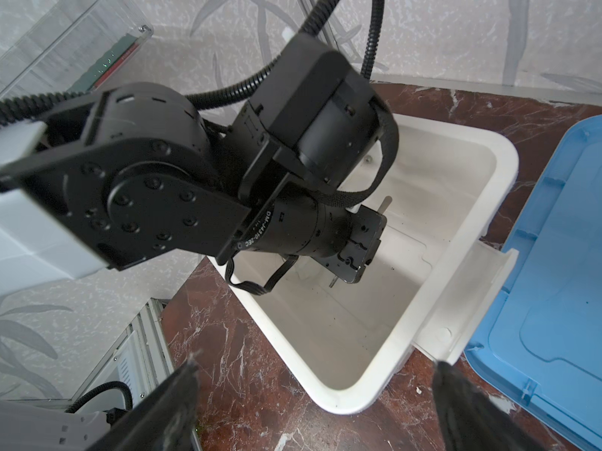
In gripper-forward terms, how far away is the blue lid from the tips? Tell me briefly.
=> Something like 0.109 meters.
In gripper-forward terms, how far away is the white tub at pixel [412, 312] from the tips? Tell me briefly.
=> Something like 0.069 meters.
Horizontally speaking, is the white tub right of the tool tip? Reply YES or NO.
=> YES
how far sideways is the blue lid from the tool tip
Tell me briefly.
=> Roughly 0.259 meters right.
